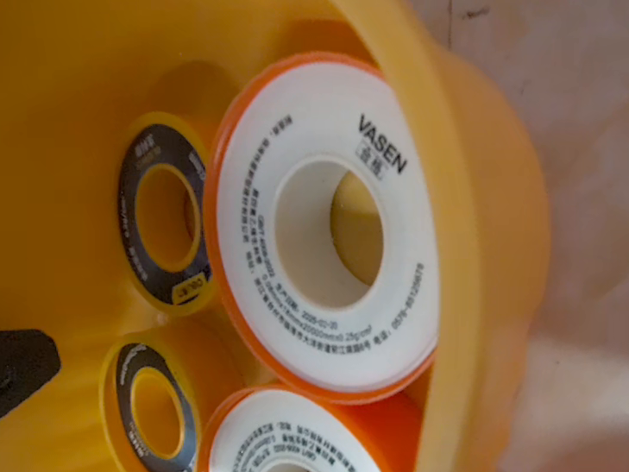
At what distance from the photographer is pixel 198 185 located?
0.582ft

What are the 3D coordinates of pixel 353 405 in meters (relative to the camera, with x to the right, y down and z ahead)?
(0.010, 0.039, 0.139)

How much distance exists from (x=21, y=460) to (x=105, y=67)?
0.413ft

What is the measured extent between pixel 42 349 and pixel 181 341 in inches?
1.63

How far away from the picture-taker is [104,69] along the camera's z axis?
18.8 centimetres

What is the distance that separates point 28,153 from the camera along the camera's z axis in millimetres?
194

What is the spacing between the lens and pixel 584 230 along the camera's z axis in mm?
120

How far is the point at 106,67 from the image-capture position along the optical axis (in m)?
0.187

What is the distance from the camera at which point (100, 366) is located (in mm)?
221

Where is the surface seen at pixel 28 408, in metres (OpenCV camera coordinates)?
(-0.095, 0.056, 0.207)

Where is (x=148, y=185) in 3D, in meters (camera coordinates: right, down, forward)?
(-0.050, -0.013, 0.194)

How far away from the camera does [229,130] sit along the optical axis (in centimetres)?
14.9

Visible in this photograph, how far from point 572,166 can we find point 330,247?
6.1 centimetres

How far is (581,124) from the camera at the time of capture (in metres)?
0.120

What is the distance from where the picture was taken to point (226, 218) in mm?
154

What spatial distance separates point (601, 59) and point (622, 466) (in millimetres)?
82
